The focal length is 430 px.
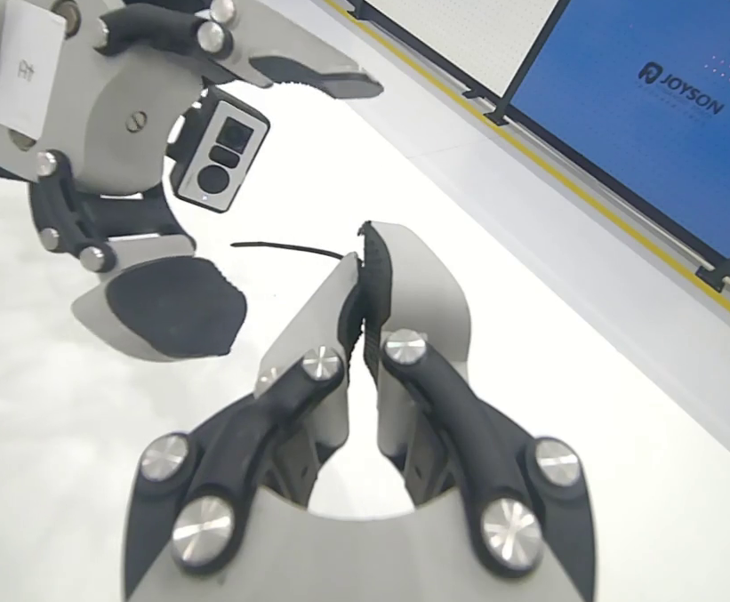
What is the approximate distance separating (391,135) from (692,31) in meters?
1.368

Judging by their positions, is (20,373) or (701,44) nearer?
(20,373)

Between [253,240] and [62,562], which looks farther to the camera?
[253,240]

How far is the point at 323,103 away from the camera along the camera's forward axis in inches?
23.78

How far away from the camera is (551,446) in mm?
74

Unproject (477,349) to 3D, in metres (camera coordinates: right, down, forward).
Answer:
(0.117, 0.043, 0.402)

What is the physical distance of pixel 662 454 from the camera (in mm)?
391

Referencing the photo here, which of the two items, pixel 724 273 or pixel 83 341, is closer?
pixel 83 341

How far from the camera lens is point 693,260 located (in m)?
1.943

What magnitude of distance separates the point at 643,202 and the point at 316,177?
7.189ft

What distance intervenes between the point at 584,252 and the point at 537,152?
2.507 ft

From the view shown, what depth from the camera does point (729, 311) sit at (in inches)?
69.88

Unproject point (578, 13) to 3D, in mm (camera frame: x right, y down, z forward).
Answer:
(1090, -1453, 1829)

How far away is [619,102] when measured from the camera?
187.9 centimetres

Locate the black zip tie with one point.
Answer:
(288, 247)

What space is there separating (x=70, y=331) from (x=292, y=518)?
300mm

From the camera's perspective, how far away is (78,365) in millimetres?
282

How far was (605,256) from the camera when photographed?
1.772 m
